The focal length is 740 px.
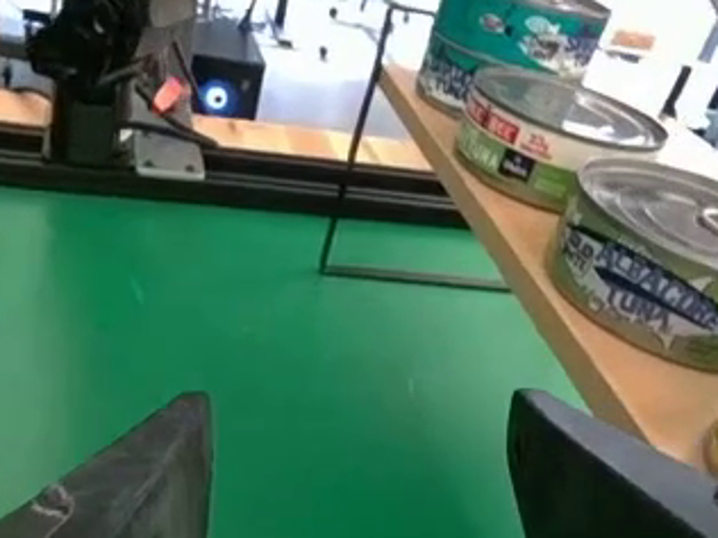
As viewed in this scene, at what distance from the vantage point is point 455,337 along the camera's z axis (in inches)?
19.09

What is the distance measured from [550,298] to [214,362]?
21.6cm

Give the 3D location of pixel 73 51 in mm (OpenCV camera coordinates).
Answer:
(-185, -141, 473)

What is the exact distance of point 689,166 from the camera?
14.00 inches

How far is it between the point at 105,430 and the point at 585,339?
0.739 ft

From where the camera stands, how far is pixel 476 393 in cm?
43.6

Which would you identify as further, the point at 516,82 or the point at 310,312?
the point at 310,312

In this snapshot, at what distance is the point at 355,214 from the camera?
0.595 metres

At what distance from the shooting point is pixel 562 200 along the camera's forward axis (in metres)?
0.300

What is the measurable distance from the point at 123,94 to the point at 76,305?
6.85 inches

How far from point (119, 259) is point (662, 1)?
15.940 ft

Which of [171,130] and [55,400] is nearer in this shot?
[55,400]

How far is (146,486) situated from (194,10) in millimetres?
493

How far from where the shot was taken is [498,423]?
1.372 feet

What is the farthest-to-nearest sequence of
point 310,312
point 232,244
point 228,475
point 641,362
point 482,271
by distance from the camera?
point 482,271 > point 232,244 > point 310,312 > point 228,475 > point 641,362

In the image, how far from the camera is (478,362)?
1.526 ft

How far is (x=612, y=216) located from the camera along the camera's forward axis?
0.741 ft

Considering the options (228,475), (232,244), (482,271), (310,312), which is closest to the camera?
(228,475)

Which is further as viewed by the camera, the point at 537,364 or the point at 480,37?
the point at 537,364

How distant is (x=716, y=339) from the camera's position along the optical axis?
21.8 cm

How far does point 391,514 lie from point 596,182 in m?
0.179

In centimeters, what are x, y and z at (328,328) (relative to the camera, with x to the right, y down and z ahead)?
(-2.0, 3.7, 45.6)

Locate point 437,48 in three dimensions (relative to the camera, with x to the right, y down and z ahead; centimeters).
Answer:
(3.8, -11.0, 38.0)
